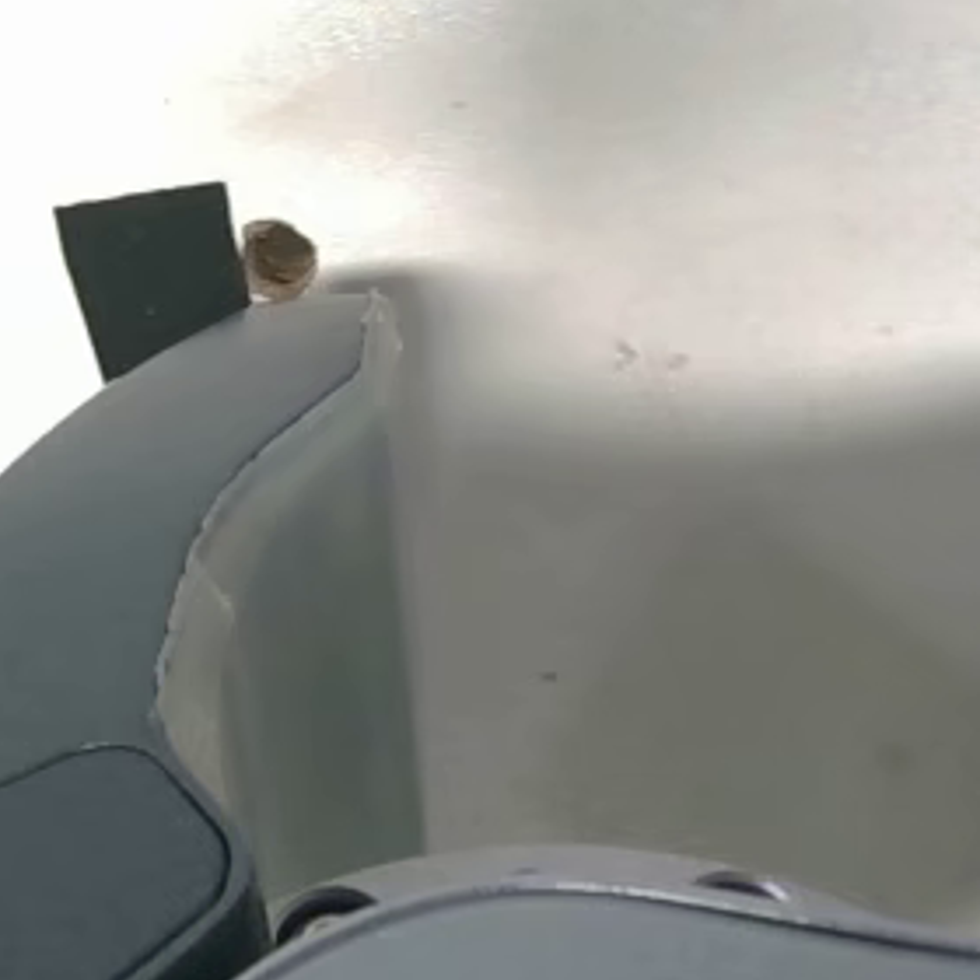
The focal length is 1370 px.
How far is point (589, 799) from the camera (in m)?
0.18
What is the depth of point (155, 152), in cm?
14.9
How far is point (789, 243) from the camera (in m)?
0.15
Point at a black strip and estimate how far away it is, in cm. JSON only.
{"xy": [148, 278], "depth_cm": 15.5}
